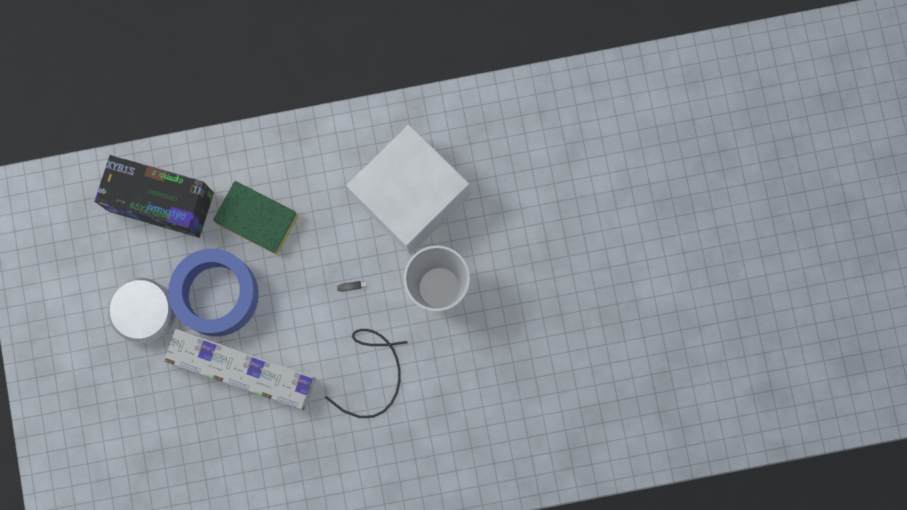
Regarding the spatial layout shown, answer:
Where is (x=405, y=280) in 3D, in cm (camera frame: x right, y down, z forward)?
(-6.1, 3.3, 198.8)

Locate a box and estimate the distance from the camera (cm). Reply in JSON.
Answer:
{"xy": [240, 369], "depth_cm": 204.1}

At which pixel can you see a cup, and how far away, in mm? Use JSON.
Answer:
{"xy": [436, 278], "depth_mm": 2083}

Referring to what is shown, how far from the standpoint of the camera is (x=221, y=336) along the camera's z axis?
2.084 m

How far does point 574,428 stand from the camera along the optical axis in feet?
6.734

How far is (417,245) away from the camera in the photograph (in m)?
2.075

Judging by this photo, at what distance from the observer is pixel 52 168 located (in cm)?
212.5

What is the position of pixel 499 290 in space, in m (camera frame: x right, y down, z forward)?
(0.061, 0.048, 2.082)

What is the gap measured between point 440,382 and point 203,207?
38.9cm

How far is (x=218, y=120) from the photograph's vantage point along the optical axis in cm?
281.1

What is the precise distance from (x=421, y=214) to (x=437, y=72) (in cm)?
84.1

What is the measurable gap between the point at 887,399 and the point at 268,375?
0.808 m

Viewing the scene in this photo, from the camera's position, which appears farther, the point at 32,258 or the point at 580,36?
the point at 580,36

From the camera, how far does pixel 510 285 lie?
2.083 metres

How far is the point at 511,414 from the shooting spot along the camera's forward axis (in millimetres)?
2058

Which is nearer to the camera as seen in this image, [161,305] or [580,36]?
[161,305]

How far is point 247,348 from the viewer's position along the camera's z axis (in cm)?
208.1

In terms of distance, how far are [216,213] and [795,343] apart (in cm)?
78.4
